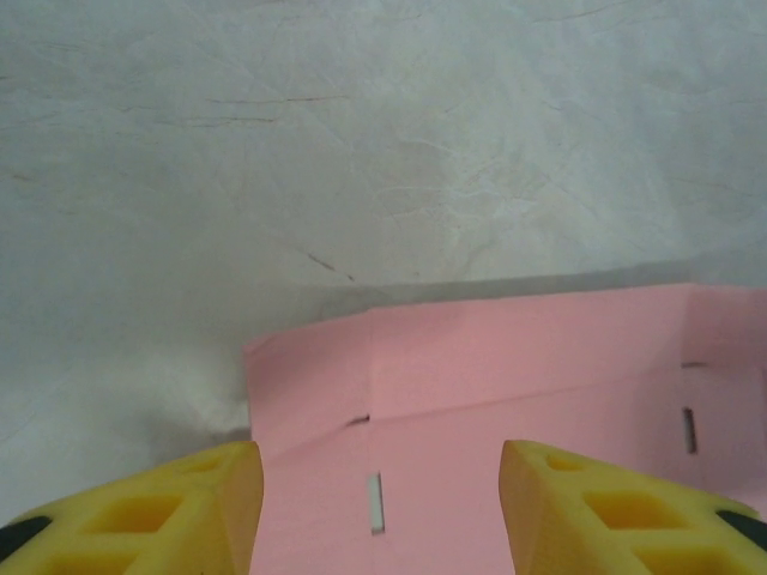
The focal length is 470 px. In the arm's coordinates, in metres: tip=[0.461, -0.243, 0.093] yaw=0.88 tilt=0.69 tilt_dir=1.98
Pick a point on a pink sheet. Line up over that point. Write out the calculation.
Pink sheet: at (527, 371)
Where the gripper would land: (309, 424)
Offset right in the picture ~ 0.085 m
Offset up in the picture ~ 0.016 m
Picture right, in the arm's axes = (cos(yaw), sin(yaw)) = (cos(0.88), sin(0.88)) = (0.637, 0.771)
Picture up, in the arm's axes = (-sin(yaw), cos(yaw)) = (-0.771, 0.637)
Move = offset right * picture right + offset up * picture up = 0.085 * (0.637, 0.771) + 0.016 * (-0.771, 0.637) = (0.042, 0.076) m
Goal = tip + move = (0.461, -0.243) + (0.042, 0.076) = (0.503, -0.167) m
Distance to move = sqrt(0.042**2 + 0.076**2) = 0.087 m
Lined up already (within 0.02 m)? 0.087 >= 0.02, so no
